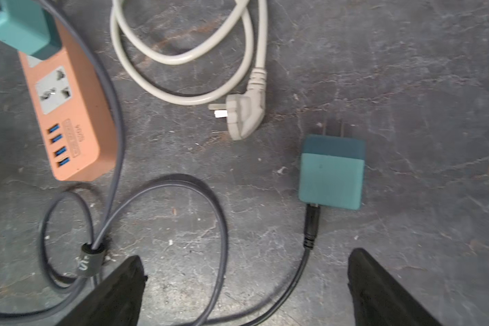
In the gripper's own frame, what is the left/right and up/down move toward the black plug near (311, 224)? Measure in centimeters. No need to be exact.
5 centimetres right, 4 centimetres down
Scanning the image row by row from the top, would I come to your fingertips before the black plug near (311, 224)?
No
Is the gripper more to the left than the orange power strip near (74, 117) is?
No
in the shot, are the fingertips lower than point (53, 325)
No
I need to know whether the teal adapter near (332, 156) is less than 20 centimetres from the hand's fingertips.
Yes
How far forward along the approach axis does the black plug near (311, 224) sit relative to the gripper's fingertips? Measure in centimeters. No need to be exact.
Around 7 centimetres
